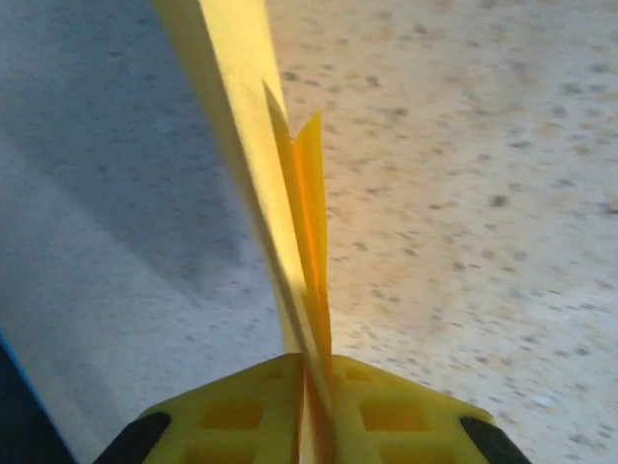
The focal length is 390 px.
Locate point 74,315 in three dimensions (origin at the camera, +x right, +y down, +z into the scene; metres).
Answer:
(-0.189, 0.067, 0.308)

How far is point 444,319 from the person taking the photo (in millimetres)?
124

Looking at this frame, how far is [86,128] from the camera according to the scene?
0.204 m

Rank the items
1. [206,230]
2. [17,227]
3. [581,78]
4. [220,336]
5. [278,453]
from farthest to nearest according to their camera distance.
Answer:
[17,227] → [220,336] → [206,230] → [581,78] → [278,453]

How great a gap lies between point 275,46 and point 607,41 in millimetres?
88

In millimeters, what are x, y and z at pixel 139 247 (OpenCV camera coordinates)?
(-95, 9, 215)

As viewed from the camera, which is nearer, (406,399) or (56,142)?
(406,399)

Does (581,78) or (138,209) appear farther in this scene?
(138,209)

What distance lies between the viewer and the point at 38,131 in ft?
0.774

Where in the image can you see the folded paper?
(250, 143)

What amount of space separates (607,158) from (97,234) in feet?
0.820

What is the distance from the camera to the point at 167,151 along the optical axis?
17.3 cm

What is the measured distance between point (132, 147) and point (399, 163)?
135 mm

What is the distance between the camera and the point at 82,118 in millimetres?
203

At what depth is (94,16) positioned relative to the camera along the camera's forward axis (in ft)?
0.557

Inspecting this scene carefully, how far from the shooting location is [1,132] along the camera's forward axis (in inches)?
10.55

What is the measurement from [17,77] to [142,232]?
0.416ft

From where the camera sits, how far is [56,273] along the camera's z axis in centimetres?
29.9
